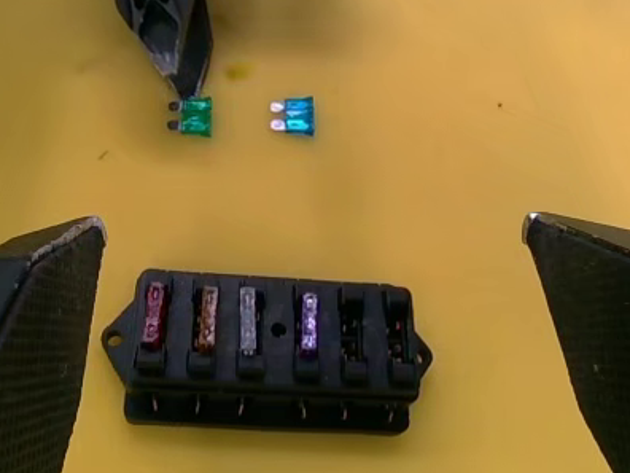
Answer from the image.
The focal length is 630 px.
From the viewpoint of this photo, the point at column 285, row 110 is 10 inches away.
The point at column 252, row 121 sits 10 inches from the camera.
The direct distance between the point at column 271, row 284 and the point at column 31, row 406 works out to 5 inches.
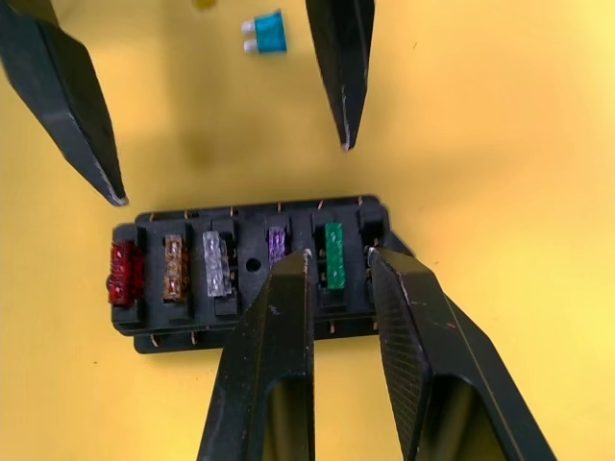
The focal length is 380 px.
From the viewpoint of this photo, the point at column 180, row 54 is 6 inches away.
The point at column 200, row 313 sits 5 inches from the camera.
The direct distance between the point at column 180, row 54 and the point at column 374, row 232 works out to 4 inches.
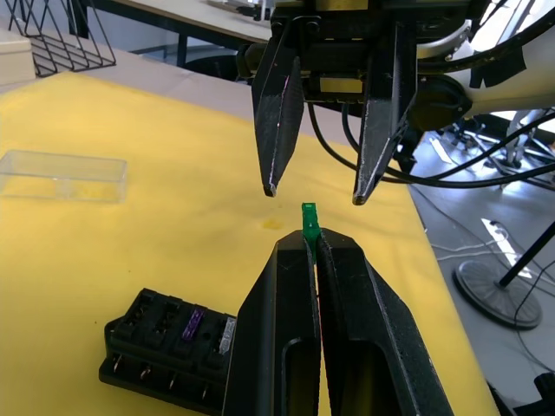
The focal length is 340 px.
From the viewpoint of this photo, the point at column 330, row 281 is 3 inches away.
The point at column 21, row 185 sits 11 inches from the camera.
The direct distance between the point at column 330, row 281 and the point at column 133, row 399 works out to 6 inches.
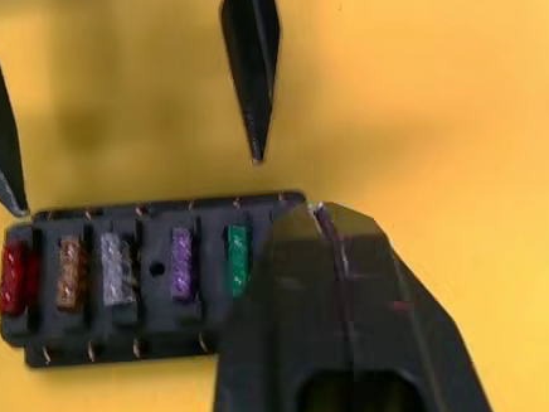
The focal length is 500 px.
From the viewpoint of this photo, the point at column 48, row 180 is 7 inches away.
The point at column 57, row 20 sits 7 inches from the camera.
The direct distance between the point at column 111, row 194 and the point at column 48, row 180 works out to 1 inch.
